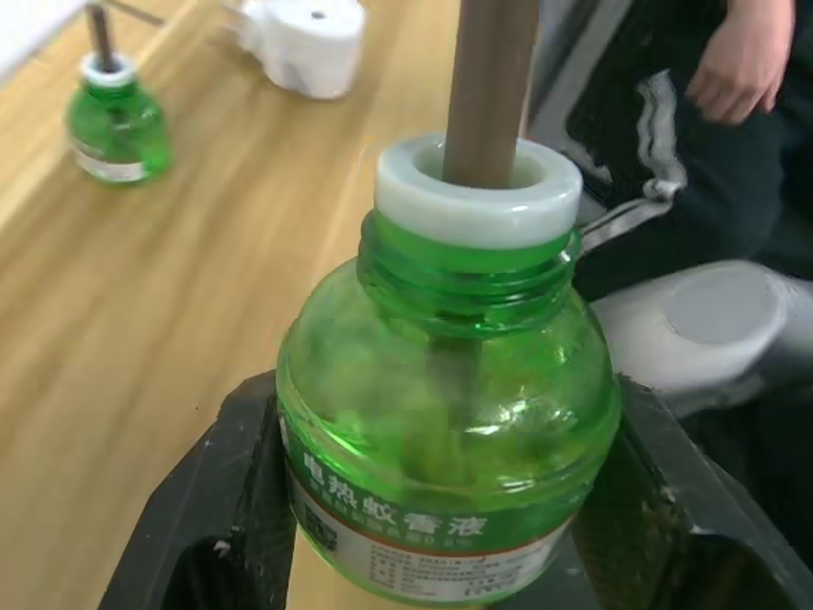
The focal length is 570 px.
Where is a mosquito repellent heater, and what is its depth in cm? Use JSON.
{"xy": [311, 29], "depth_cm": 32.1}
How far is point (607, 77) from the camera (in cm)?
90.4
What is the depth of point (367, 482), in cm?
6.4
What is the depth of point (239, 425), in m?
0.07
